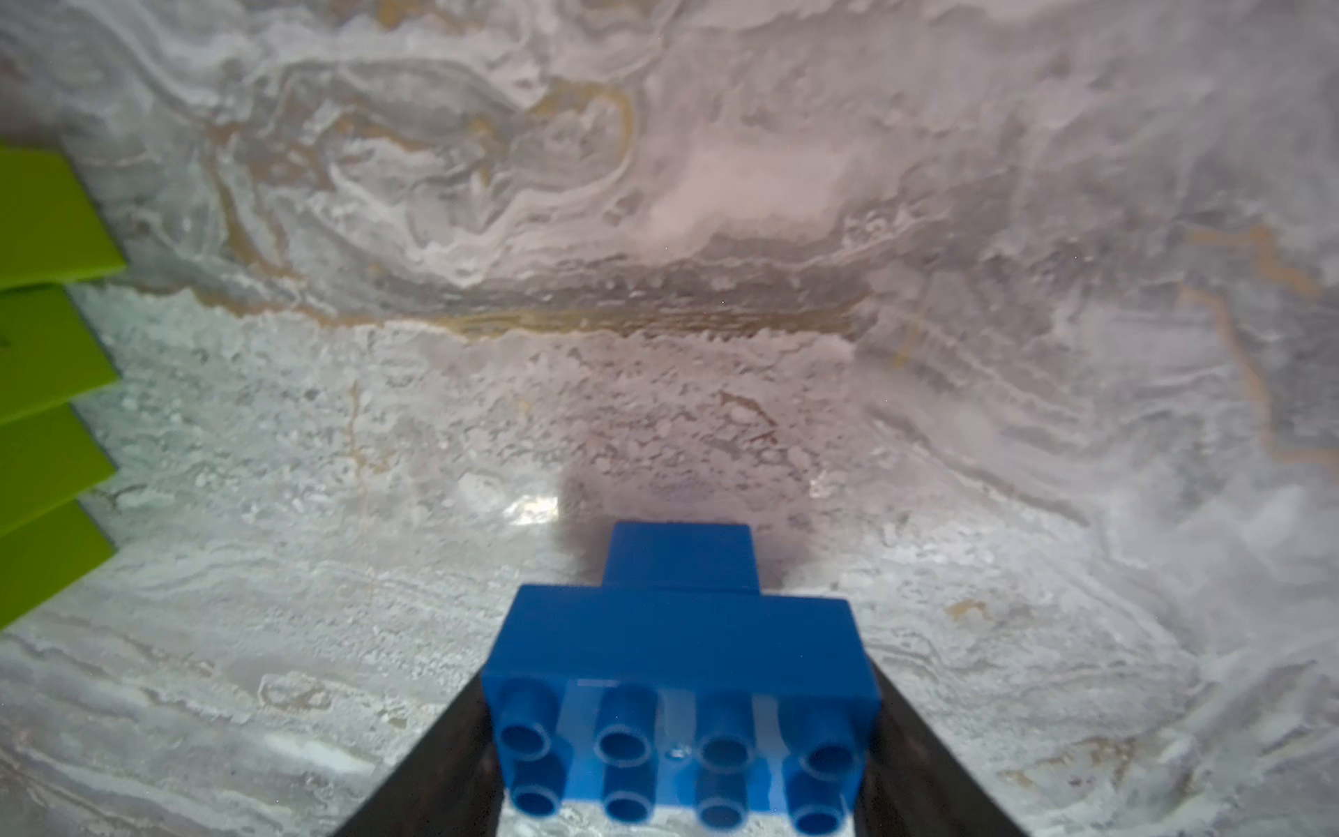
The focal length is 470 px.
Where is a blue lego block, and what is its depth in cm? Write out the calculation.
Pixel: (671, 687)
Endpoints: (484, 666), (876, 685)
Apparent span = √((876 - 484)² + (685 - 666)²) = 392 px
Physical span ≈ 6.4 cm
Distance from the camera = focal length × physical span / apparent span = 470 × 6.4 / 392 = 7.7 cm
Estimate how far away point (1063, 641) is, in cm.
12.0
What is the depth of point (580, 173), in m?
0.082
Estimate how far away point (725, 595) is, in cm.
8.8
